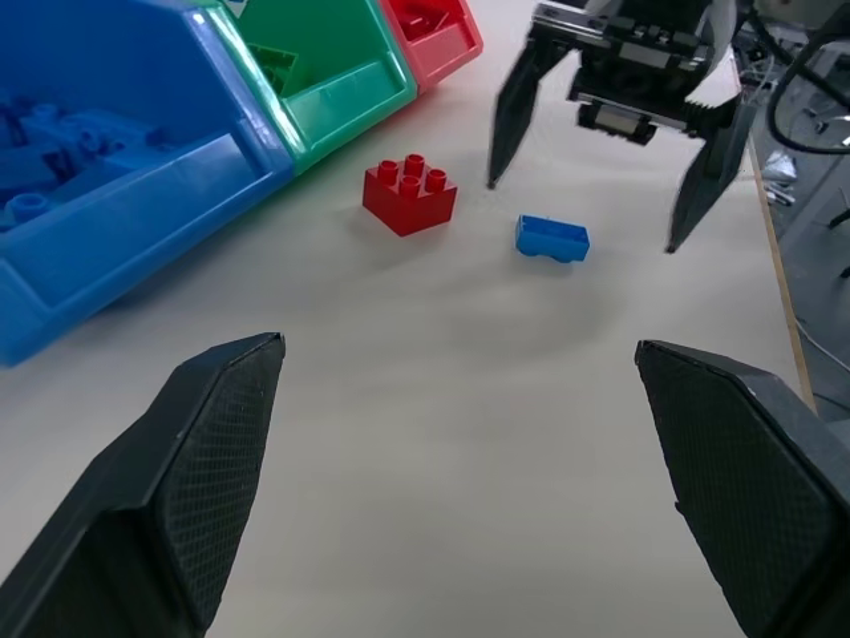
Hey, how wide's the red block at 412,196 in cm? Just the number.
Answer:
3.9
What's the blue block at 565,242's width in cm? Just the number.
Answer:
1.7
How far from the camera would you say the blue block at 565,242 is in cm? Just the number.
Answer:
22.6
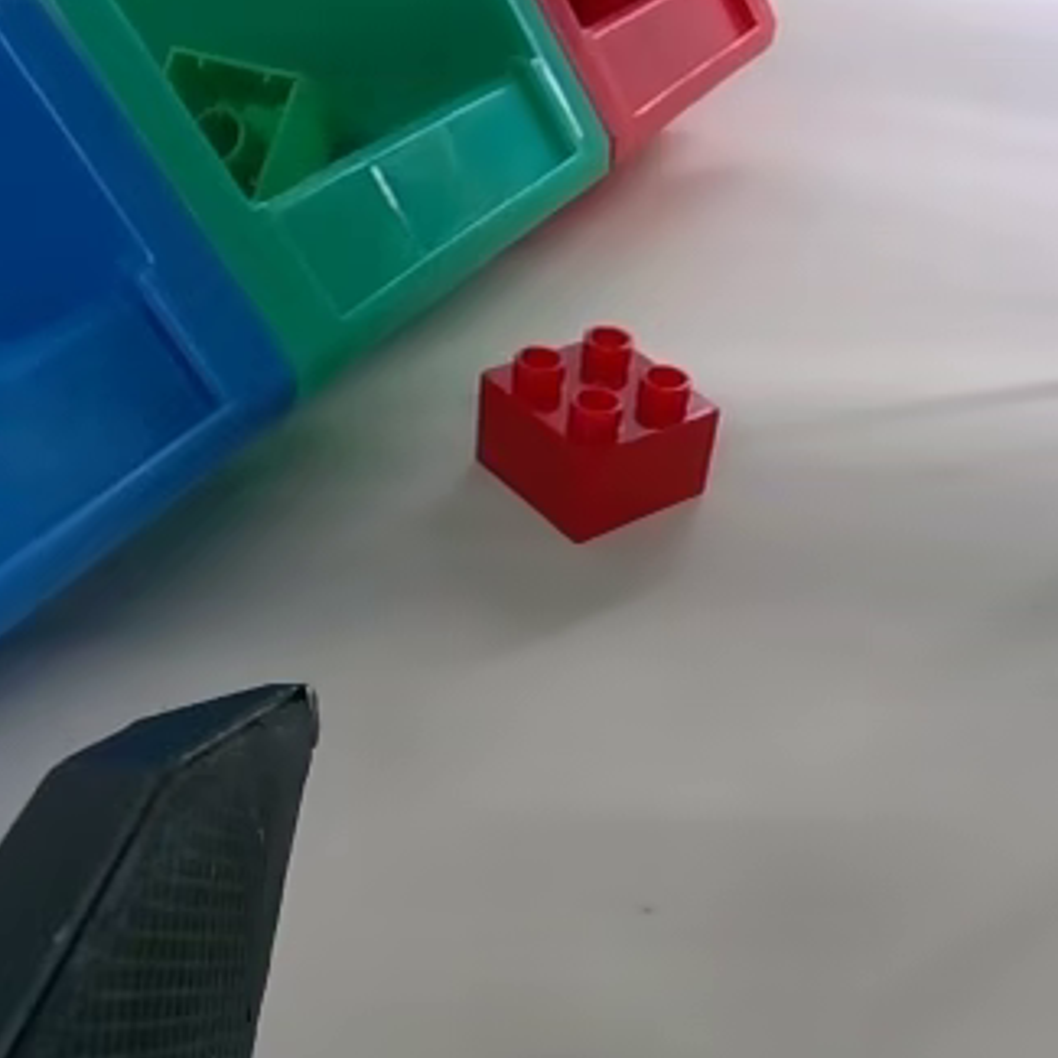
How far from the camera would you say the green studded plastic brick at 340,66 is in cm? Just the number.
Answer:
27.9
